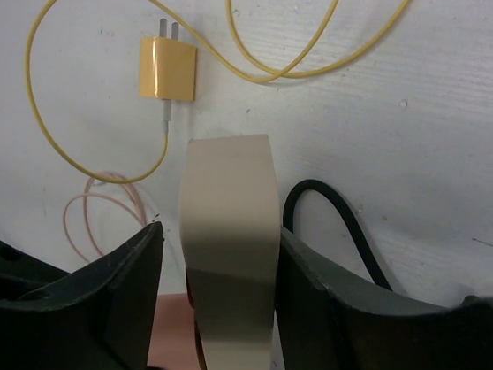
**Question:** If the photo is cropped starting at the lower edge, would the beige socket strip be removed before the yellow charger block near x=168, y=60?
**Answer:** Yes.

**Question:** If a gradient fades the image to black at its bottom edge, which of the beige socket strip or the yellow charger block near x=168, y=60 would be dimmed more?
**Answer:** The beige socket strip.

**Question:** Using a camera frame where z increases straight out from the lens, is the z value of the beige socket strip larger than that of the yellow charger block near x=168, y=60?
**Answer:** No.

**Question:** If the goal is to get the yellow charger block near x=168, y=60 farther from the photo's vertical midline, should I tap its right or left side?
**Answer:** Right.

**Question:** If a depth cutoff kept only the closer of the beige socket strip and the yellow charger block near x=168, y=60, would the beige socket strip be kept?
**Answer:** Yes.

